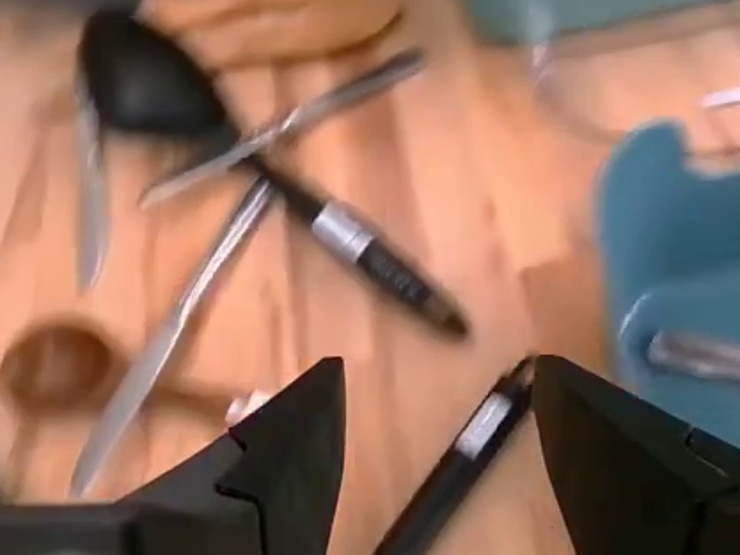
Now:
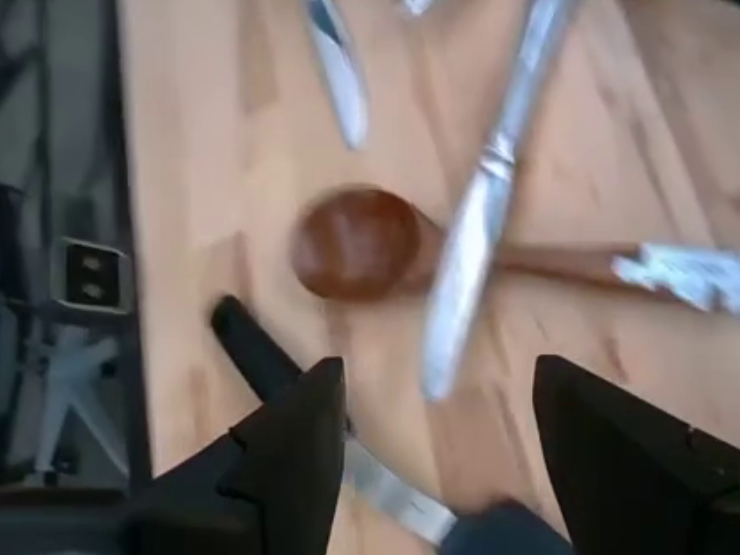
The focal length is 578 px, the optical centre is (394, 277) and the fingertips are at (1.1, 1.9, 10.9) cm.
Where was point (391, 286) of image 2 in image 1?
[79, 399]
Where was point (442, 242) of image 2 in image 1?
[126, 371]
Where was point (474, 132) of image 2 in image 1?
[170, 297]
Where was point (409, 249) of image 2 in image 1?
[98, 373]
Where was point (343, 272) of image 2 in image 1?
[39, 383]
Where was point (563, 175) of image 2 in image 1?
[221, 336]
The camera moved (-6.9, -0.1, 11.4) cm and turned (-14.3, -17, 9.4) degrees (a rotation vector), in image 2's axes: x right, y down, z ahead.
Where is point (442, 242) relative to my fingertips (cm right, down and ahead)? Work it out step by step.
Same point in image 1: (126, 371)
Lens distortion: small
Corrected for the turn = (126, 371) rotated by (14.3, 17, -9.4) degrees = (322, 249)
Disparity in x = 322 - 442 = -120 px
Pixels from centre = 322 - 394 = -72 px
Depth = (focal length · move right - pixels from centre · move ahead) / disparity = (578 · (-6.9) - (-72) · 11.4) / (-120) = (-3988.2 - (-820.8)) / (-120) = -3167.4 / (-120) = 26.4 cm
Right of the camera = (x - centre x) · depth / focal length = (442 - 394) · 26.4 / 578 = 2.2 cm
Down from the camera = (y - centre y) · depth / focal length = (242 - 277) · 26.4 / 578 = -1.6 cm
From the fingertips = (right, down, depth) - fingertips = (2.2, -1.6, 26.4) - (1.1, 1.9, 10.9) = (1.1, -3.5, 15.5) cm
Would closing now pinch that exact spot? no
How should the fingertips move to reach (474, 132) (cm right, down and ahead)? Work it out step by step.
Same point in image 1: (170, 297)
Lens distortion: small
Corrected for the turn = (170, 297) rotated by (14.3, 17, -9.4) degrees = (344, 175)
Disparity in x = 344 - 474 = -130 px
Pixels from centre = 344 - 394 = -50 px
Depth = (focal length · move right - pixels from centre · move ahead) / disparity = (578 · (-6.9) - (-50) · 11.4) / (-130) = (-3988.2 - (-570)) / (-130) = -3418.2 / (-130) = 26.3 cm
Right of the camera = (x - centre x) · depth / focal length = (474 - 394) · 26.3 / 578 = 3.6 cm
Down from the camera = (y - centre y) · depth / focal length = (132 - 277) · 26.3 / 578 = -6.6 cm
From the fingertips = (right, down, depth) - fingertips = (3.6, -6.6, 26.3) - (1.1, 1.9, 10.9) = (2.5, -8.5, 15.4) cm
Would closing now pinch that exact spot? no
